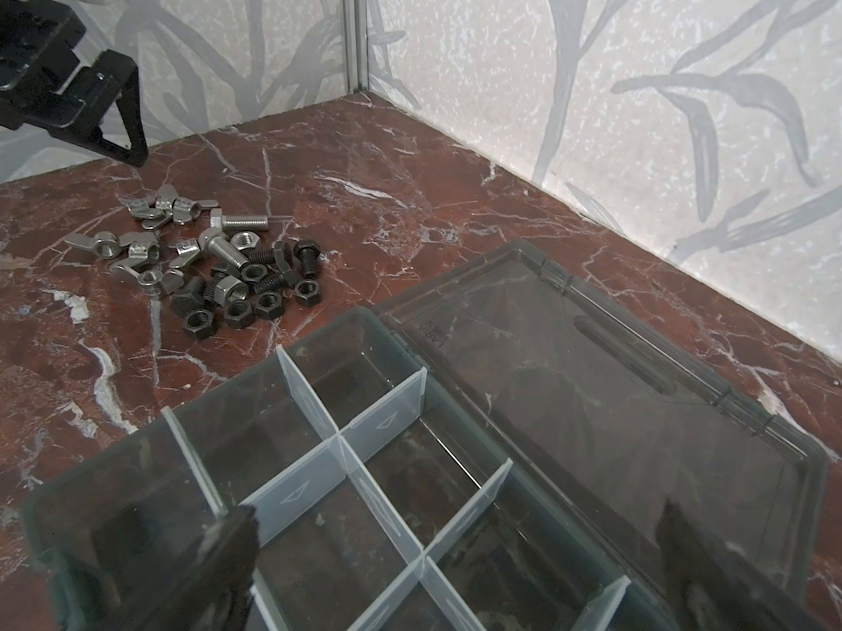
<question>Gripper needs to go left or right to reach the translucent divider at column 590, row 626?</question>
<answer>right</answer>
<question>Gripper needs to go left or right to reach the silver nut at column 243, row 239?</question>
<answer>left</answer>
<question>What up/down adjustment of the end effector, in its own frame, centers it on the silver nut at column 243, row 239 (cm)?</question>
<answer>4.5 down</answer>
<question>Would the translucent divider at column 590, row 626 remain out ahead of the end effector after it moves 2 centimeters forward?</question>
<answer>Yes.</answer>
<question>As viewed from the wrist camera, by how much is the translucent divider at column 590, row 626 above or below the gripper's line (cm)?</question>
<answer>13.3 down</answer>
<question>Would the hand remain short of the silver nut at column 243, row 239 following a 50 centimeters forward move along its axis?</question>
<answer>No.</answer>
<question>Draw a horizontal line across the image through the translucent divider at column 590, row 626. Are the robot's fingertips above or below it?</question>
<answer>Above.</answer>
